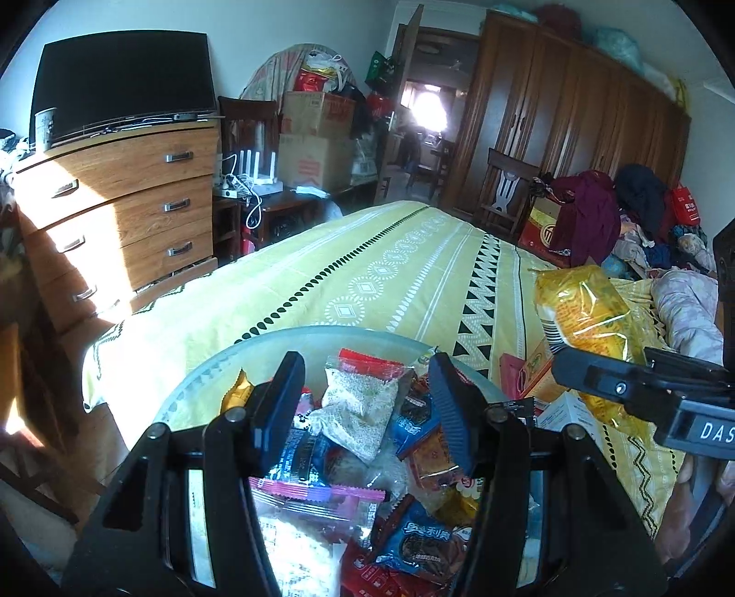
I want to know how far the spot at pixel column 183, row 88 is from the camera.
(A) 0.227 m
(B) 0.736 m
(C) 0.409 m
(B)
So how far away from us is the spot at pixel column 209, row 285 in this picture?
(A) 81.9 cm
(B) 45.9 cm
(B)
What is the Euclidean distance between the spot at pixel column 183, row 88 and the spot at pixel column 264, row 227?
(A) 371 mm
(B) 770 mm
(B)
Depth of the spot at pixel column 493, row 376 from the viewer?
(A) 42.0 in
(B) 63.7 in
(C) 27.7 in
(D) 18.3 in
(D)
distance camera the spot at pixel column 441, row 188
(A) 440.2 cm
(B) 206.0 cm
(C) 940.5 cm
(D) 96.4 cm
(B)
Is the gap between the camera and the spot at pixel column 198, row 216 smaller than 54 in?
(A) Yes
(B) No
(A)
